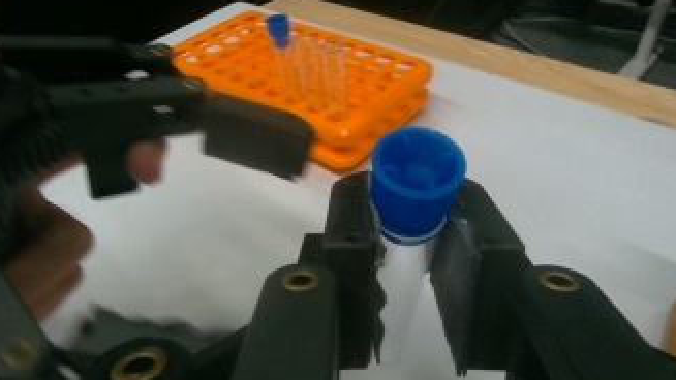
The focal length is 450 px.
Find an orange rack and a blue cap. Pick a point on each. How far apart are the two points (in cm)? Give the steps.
Orange rack: at (226, 56), depth: about 43.4 cm
Blue cap: at (418, 162), depth: about 7.4 cm
Difference across the image: about 18.4 cm
Depth difference = 43.4 - 7.4 = 36.0 cm
Distance = sqrt(difference across the image^2 + depth difference^2) = sqrt(18.4^2 + 36.0^2) = 40.4 cm
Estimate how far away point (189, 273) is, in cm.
29.9
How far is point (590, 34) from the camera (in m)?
1.776
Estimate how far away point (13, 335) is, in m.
0.095
